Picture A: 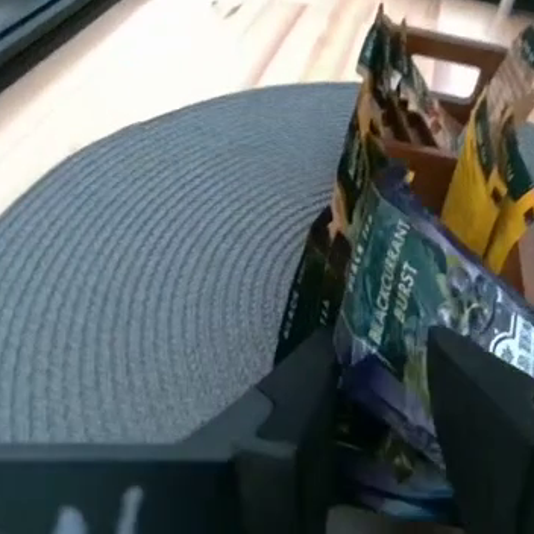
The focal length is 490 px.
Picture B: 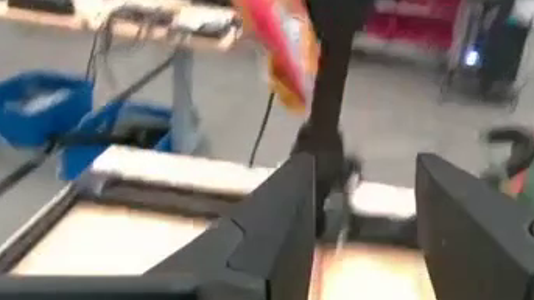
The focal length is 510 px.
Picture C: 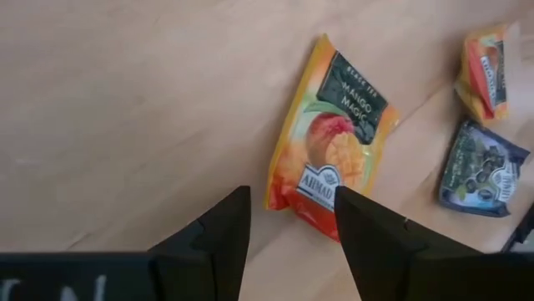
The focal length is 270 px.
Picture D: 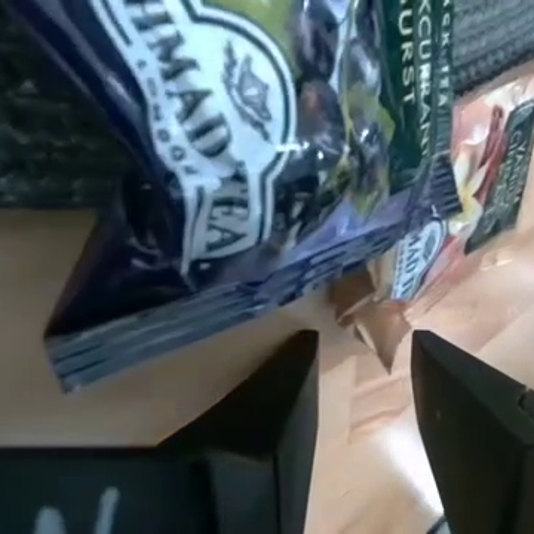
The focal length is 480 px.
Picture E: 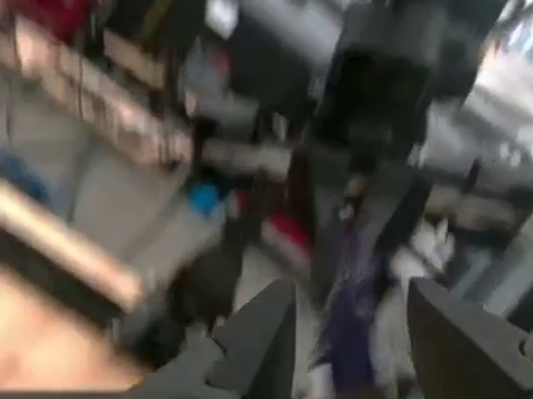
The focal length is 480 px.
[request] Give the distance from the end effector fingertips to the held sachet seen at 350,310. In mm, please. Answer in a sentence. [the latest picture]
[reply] Distance from the claw tips to the held sachet seen at 350,310 is estimated at 50 mm.
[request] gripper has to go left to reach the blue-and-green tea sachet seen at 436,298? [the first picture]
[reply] No
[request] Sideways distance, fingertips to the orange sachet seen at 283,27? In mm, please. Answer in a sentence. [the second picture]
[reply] The lateral shift required before the jaws line up with the orange sachet seen at 283,27 is 23 mm to the left.
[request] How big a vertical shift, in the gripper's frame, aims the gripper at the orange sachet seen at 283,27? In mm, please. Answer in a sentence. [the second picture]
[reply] In gripper coordinates, the vertical delta from the gripper's pointing axis to the orange sachet seen at 283,27 is 19 mm up.
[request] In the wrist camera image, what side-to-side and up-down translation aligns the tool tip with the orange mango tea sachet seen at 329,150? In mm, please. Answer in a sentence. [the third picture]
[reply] For the TCP to aim directly at the orange mango tea sachet seen at 329,150, the required in-plane correction is 16 mm to the right and 16 mm up.
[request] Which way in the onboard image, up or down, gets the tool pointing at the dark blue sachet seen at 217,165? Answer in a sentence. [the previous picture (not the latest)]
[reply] Per the wrist feed, pointing the jaws at the dark blue sachet seen at 217,165 needs a move up.
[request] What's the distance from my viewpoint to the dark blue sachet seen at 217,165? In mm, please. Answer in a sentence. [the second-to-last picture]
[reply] The z-distance from the camera to the dark blue sachet seen at 217,165 is 45 mm.
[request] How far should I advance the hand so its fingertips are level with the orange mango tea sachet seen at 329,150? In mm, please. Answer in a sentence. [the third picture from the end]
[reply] Projected onto the approach axis, the distance from the fingertips to the orange mango tea sachet seen at 329,150 comes to 14 mm.
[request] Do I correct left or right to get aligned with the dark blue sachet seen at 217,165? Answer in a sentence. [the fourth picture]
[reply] To bring the tool in line with the dark blue sachet seen at 217,165, nudge it left.
